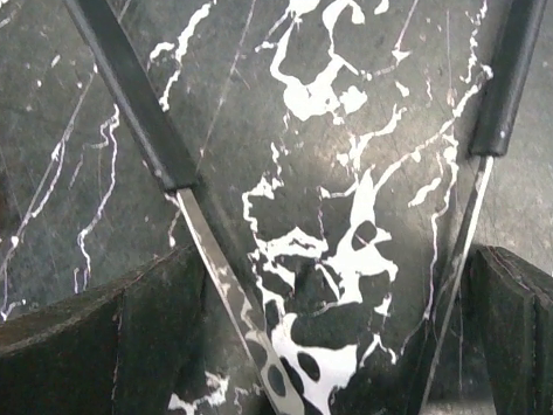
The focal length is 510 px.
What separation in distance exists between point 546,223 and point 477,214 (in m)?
0.022

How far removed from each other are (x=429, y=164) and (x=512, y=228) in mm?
32

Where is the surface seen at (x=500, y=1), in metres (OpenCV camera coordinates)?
(0.069, -0.064, 0.146)

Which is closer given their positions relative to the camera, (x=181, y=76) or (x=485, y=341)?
(x=485, y=341)

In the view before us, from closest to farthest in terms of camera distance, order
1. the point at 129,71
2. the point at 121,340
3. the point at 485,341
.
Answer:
the point at 121,340 → the point at 485,341 → the point at 129,71

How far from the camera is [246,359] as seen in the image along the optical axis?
0.519 feet

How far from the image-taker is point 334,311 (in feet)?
0.505

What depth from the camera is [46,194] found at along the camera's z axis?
167 millimetres

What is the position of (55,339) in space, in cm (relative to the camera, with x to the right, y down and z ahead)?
(-3.4, 2.1, 8.7)

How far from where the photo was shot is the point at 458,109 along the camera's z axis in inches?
5.83

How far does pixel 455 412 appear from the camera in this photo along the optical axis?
5.84 inches

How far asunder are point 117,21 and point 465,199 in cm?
12.0

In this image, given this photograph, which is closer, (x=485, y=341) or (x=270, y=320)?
(x=485, y=341)

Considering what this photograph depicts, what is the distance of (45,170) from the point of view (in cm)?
16.8

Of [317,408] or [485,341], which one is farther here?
[317,408]

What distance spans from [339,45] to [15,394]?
0.121 metres

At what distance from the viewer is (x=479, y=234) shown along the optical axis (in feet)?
0.483

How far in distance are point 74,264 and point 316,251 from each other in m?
0.074

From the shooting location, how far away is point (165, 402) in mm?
130

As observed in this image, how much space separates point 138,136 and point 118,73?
0.020 metres

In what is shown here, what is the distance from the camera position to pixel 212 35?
0.160 m

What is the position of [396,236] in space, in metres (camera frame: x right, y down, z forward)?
(0.037, 0.009, 0.151)

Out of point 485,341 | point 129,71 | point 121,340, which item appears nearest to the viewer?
point 121,340
